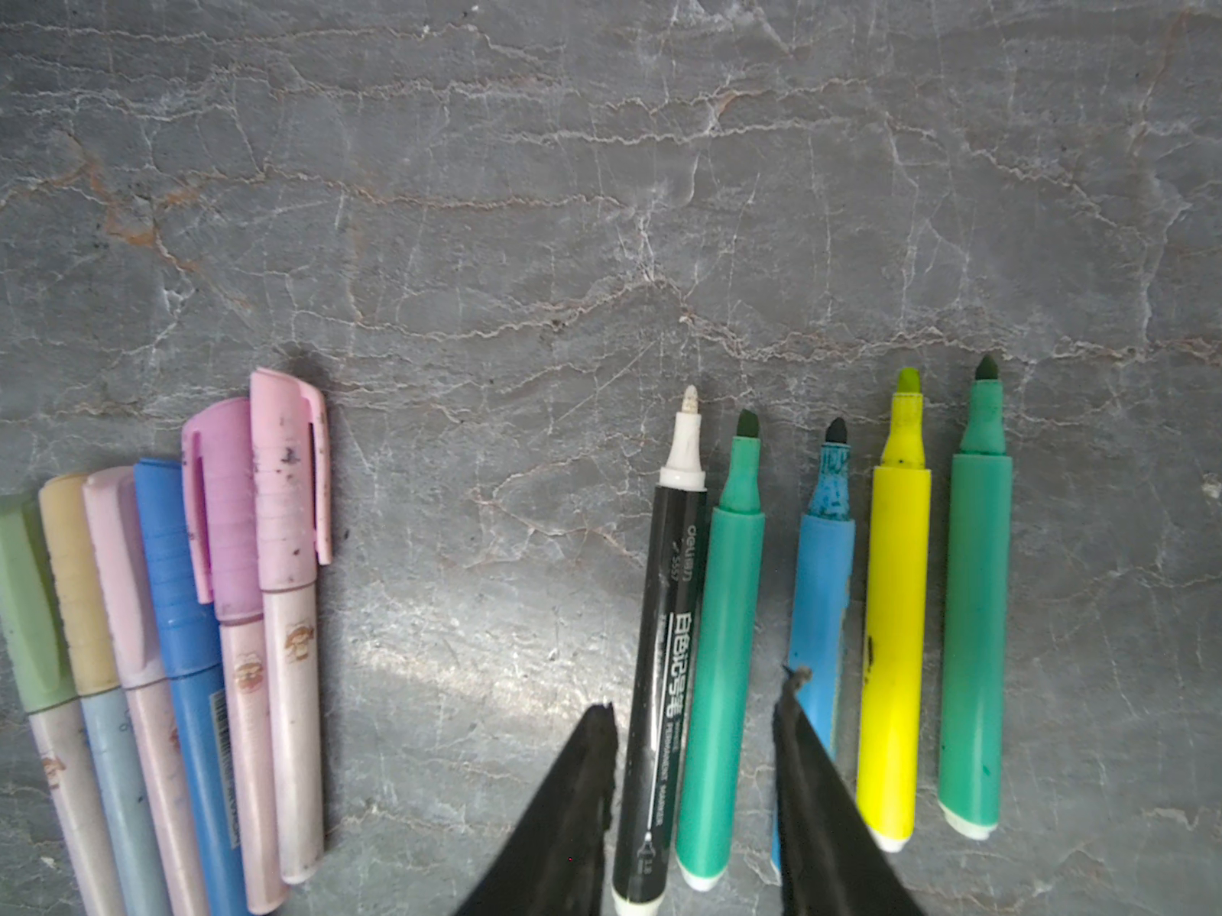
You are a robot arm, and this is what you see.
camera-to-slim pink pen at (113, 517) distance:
14.2 centimeters.
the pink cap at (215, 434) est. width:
1.9 centimeters.
